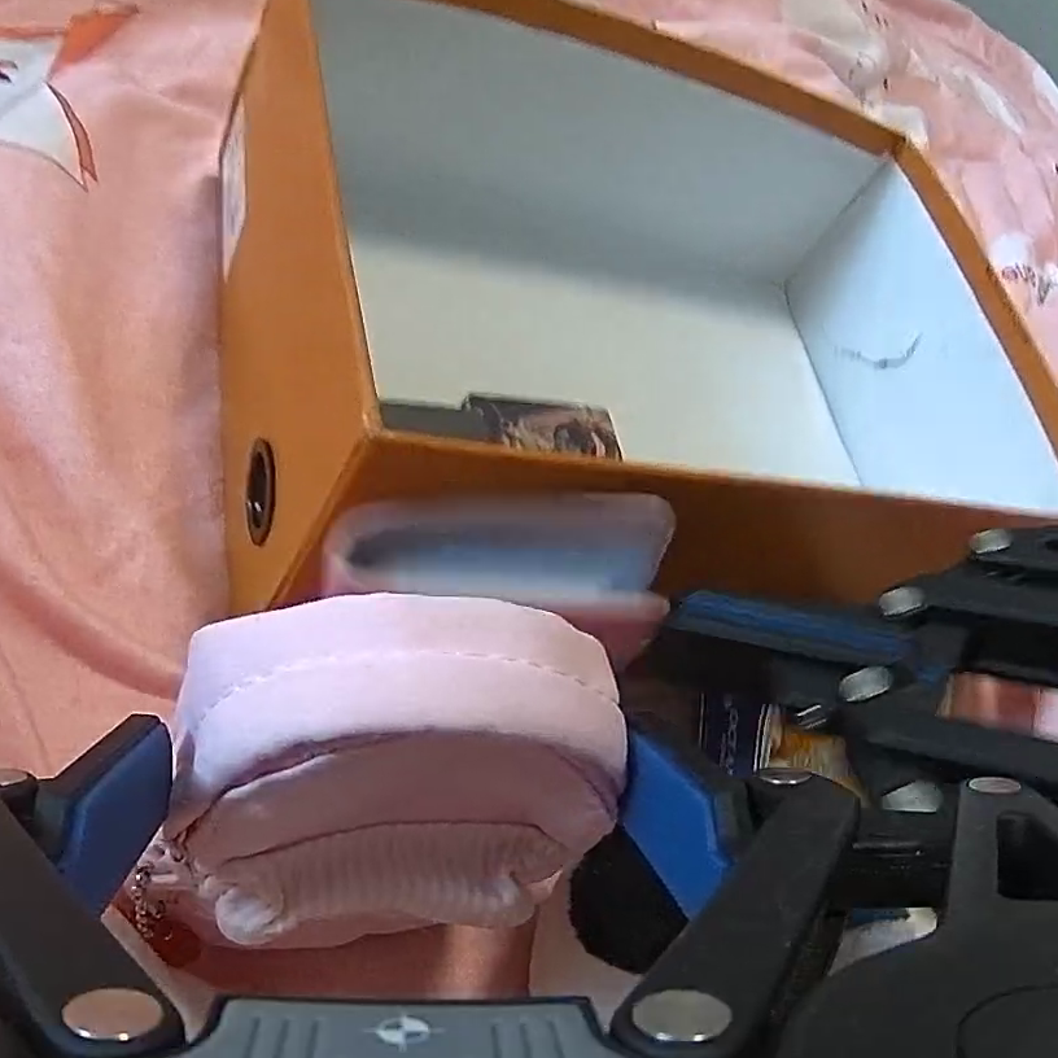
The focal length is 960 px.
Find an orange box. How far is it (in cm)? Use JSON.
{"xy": [479, 183], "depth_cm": 37.1}
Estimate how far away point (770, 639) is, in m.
0.167
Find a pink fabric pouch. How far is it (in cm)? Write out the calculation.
Pixel: (379, 761)
Edge pixels: (176, 770), (624, 770)
Apparent size = 624 - 176 = 448 px
True size ≈ 6.0 cm
Distance = focal length · true size / apparent size = 960 · 6.0 / 448 = 12.9 cm
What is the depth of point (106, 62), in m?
0.357
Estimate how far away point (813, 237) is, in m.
0.417
